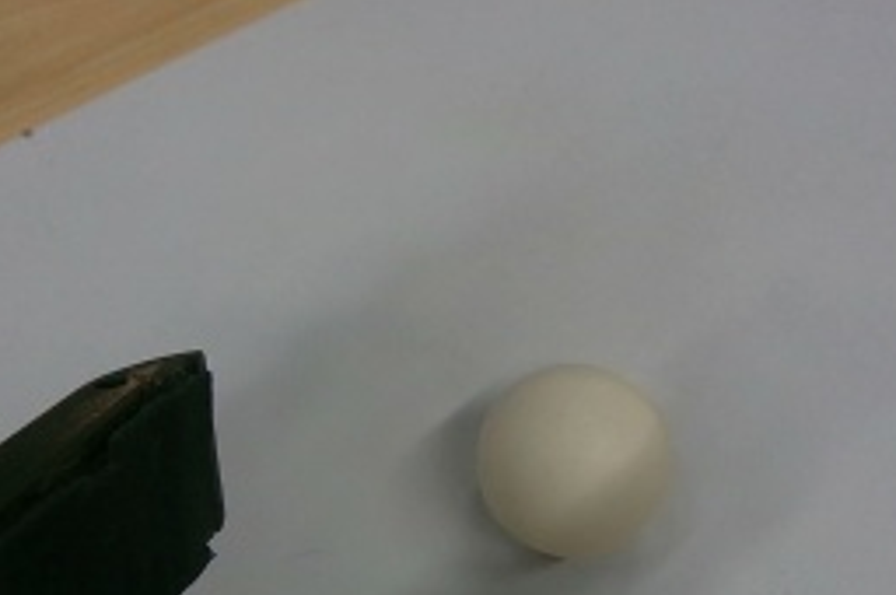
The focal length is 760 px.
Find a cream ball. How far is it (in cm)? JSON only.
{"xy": [575, 460], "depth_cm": 14.6}
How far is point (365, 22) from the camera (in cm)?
23.9
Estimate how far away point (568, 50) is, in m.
0.242
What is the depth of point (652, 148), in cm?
22.7
